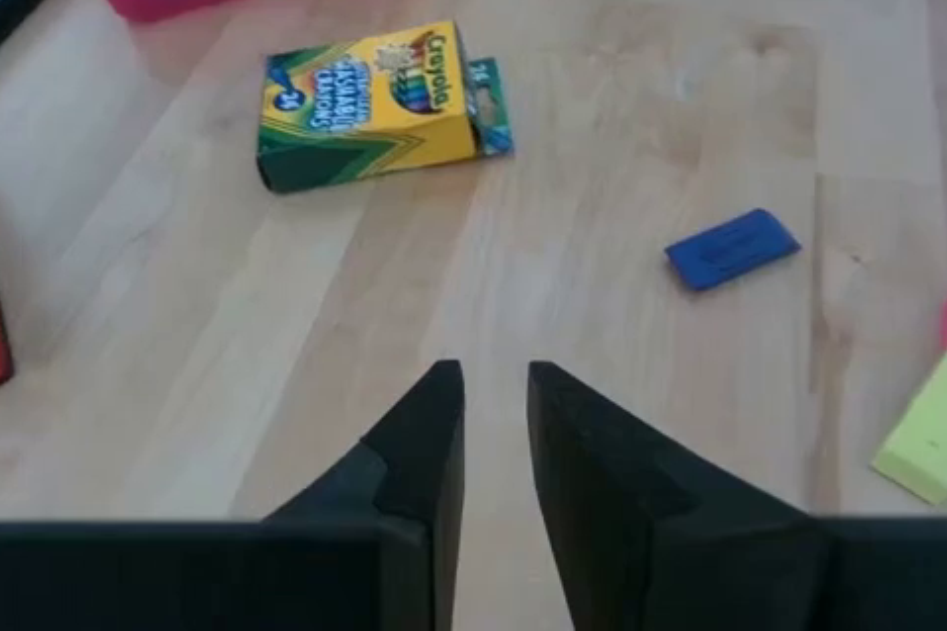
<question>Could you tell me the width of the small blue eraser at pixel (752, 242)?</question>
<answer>approx. 2.1 cm</answer>
